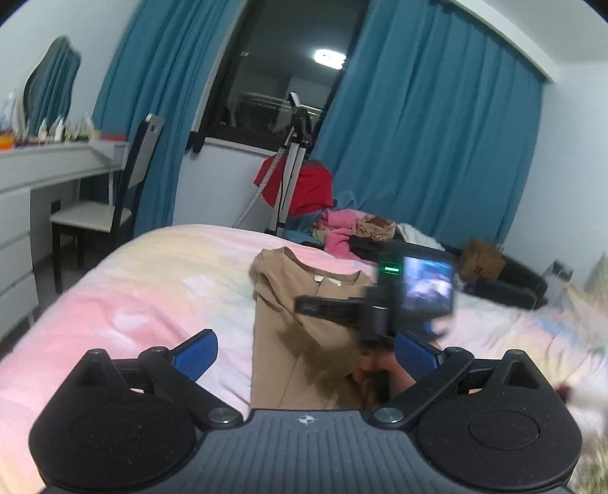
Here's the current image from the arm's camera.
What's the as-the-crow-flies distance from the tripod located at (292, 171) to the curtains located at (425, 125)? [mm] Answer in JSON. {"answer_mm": 1016}
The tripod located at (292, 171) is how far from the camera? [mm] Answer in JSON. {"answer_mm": 1167}
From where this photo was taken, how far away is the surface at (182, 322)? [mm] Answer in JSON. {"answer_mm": 330}
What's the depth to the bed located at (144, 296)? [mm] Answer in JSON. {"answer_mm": 340}
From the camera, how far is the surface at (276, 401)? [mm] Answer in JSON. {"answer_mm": 264}
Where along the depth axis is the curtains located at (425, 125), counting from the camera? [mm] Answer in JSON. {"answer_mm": 1521}
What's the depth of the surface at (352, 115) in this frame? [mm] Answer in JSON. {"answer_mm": 1468}
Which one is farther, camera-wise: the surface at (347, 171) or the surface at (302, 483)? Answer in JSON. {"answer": "surface at (347, 171)"}
